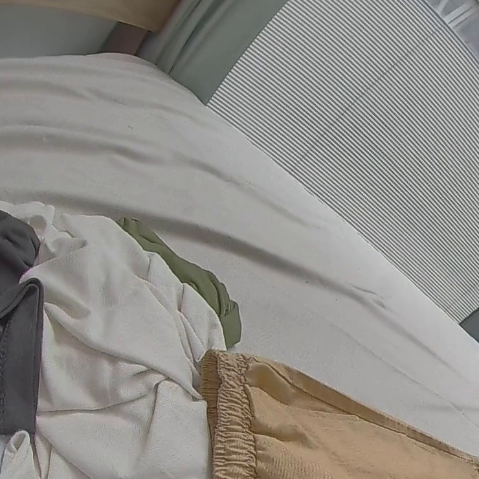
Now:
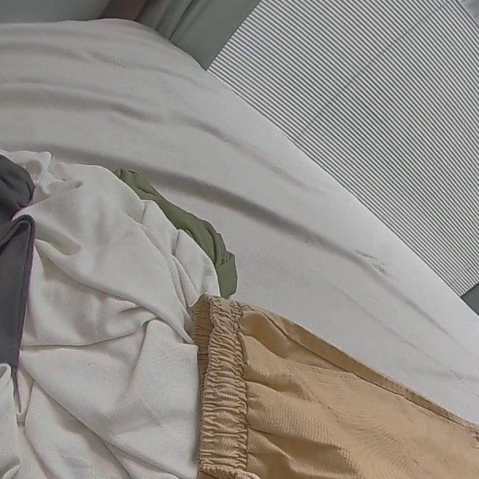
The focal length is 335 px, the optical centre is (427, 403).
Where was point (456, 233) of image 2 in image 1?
[454, 260]
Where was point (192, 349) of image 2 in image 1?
[202, 406]
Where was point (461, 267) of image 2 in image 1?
[459, 293]
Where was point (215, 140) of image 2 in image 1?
[216, 180]
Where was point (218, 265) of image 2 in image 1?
[223, 316]
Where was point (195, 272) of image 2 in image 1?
[201, 326]
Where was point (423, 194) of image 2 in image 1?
[421, 223]
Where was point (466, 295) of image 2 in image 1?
[465, 321]
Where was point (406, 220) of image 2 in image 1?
[404, 249]
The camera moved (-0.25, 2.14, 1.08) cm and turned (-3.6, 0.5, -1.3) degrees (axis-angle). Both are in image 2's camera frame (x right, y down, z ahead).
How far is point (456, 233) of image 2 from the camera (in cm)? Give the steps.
In image 1: (454, 260)
Lens distortion: too large to triangulate
Depth ≈ 126.1 cm
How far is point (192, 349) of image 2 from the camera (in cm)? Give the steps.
In image 1: (202, 406)
Lens distortion: too large to triangulate
Depth ≈ 18.9 cm
